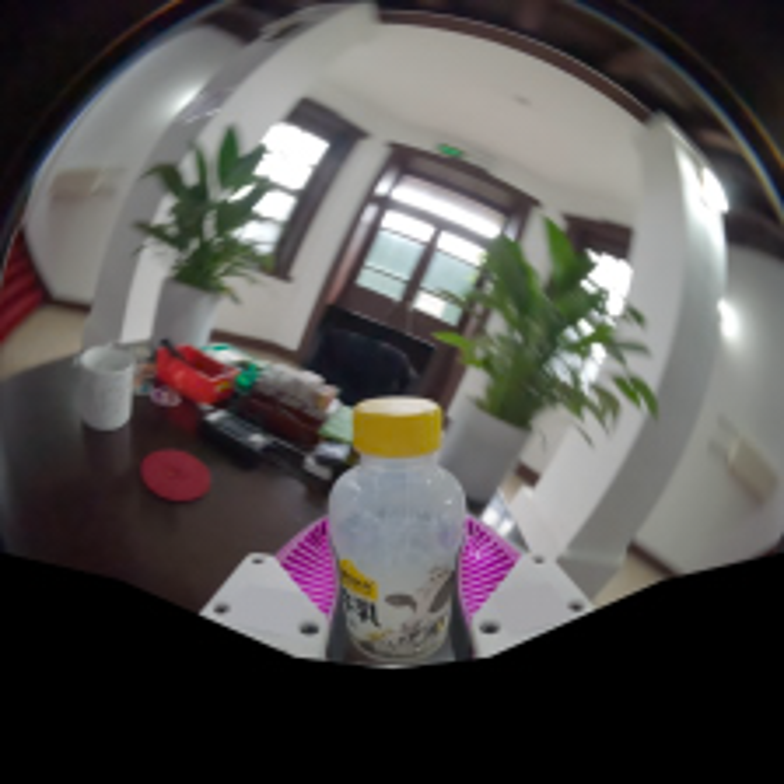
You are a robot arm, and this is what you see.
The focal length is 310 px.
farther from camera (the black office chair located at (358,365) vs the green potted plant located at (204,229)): black office chair
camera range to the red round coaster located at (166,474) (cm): 26.2
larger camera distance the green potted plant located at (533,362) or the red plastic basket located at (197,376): green potted plant
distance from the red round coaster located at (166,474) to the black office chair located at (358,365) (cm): 75.3
